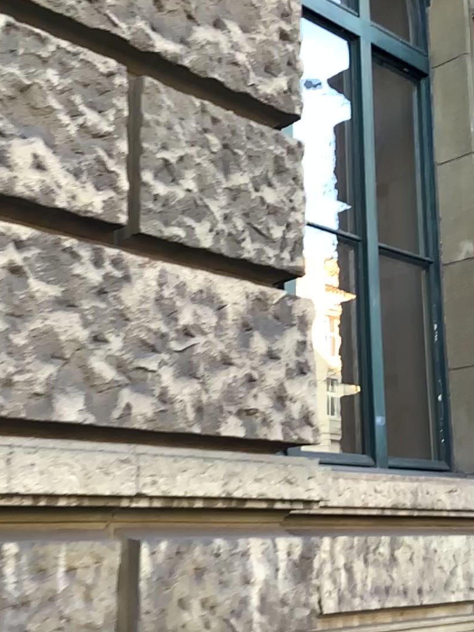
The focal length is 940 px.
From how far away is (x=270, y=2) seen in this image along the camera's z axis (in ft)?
9.60

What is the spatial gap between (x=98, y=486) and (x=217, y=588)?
46 centimetres

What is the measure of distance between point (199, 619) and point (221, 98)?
1.44 meters

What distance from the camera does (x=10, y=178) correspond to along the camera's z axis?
2.16 meters

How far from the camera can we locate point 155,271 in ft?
8.00

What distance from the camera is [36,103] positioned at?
2248 mm

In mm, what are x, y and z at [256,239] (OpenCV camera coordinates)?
(58, -220, 2715)

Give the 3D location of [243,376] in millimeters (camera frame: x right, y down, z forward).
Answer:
(18, 168, 2577)

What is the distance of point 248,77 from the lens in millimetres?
2807

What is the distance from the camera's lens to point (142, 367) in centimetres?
234

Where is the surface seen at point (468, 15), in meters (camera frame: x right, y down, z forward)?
(1.12, -1.45, 4.54)

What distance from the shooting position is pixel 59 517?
2183 millimetres

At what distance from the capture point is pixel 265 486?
2.56 metres

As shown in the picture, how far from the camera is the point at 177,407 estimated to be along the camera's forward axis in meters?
2.39
